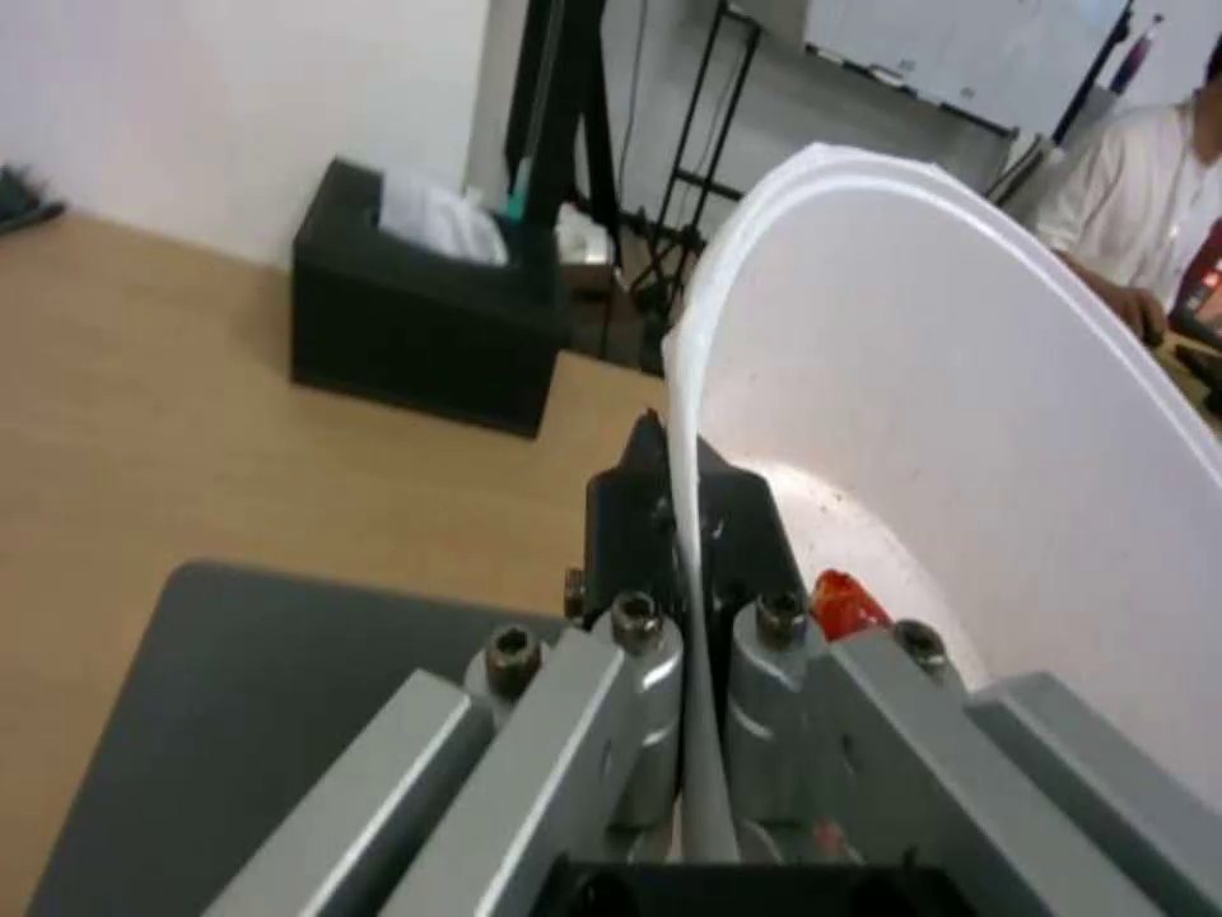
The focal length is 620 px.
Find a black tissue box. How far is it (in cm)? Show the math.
Location: (409, 326)
Endpoints: (293, 262), (557, 349)
Size in the image = √((557 - 293)² + (349 - 262)²) = 278 px
Physical size ≈ 19.5 cm
Distance from the camera = focal length × physical size / size in the image = 620 × 19.5 / 278 = 43.5 cm
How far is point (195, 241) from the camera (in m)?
0.543
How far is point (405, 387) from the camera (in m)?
0.495
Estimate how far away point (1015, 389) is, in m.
0.212
